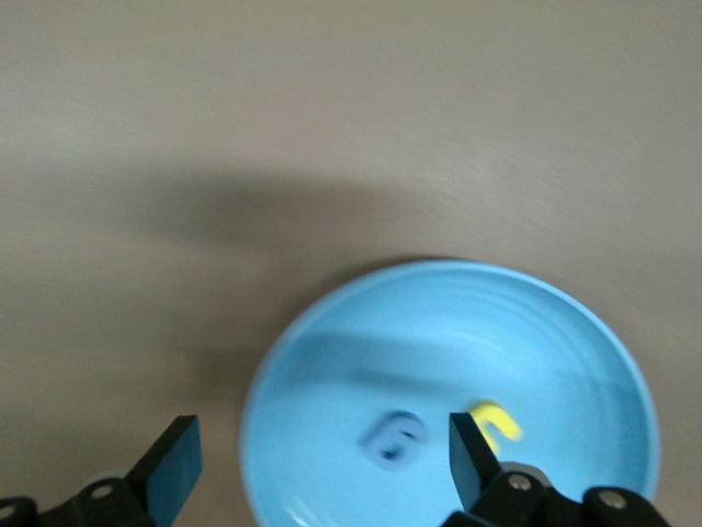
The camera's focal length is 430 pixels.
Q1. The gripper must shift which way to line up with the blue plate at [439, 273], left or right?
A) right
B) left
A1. A

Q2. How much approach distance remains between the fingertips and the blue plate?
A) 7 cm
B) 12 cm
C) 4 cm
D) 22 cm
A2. C

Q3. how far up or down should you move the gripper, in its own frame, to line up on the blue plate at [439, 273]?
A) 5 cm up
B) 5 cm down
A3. A

